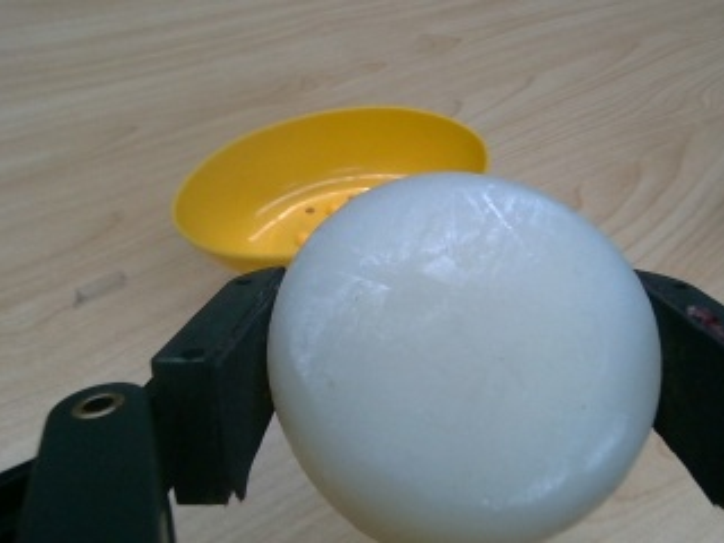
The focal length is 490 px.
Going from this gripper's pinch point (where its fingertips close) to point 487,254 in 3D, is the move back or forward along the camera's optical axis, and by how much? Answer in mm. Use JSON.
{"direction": "back", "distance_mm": 36}

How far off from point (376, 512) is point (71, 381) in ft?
0.582

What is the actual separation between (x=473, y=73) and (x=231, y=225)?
217 mm

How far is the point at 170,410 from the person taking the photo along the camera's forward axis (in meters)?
0.069

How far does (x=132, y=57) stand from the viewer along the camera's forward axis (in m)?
0.329

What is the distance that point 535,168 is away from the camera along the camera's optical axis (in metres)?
0.282

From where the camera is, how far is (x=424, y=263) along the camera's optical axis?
77 mm

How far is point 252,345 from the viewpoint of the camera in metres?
0.080

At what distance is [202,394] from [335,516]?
129 millimetres

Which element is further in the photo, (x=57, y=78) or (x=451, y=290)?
(x=57, y=78)

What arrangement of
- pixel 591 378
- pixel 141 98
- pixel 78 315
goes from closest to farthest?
pixel 591 378 < pixel 78 315 < pixel 141 98

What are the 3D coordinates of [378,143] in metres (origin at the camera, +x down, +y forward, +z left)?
(-0.059, 0.226, -0.008)

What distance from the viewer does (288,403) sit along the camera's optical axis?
0.247 feet

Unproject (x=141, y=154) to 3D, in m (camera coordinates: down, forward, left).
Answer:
(-0.063, 0.278, 0.119)

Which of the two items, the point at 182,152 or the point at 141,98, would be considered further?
the point at 141,98

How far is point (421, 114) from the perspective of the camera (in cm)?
22.0

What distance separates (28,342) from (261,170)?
0.386ft

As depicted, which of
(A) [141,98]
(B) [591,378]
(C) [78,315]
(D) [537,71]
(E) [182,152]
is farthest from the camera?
(D) [537,71]

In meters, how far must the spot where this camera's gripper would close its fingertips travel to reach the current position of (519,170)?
0.194

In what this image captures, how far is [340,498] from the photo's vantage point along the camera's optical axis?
71 millimetres

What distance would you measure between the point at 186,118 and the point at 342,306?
25.9 centimetres

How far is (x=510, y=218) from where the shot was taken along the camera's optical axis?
0.080 metres

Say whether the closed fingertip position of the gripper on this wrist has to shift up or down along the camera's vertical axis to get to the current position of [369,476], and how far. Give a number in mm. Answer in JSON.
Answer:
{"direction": "down", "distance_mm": 21}

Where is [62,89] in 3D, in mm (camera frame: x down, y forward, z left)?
(-109, 308, 178)

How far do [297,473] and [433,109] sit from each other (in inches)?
9.01

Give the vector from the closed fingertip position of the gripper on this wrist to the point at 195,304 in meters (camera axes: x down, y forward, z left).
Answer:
(0.007, 0.112, 0.092)

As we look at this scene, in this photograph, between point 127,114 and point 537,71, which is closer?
point 127,114
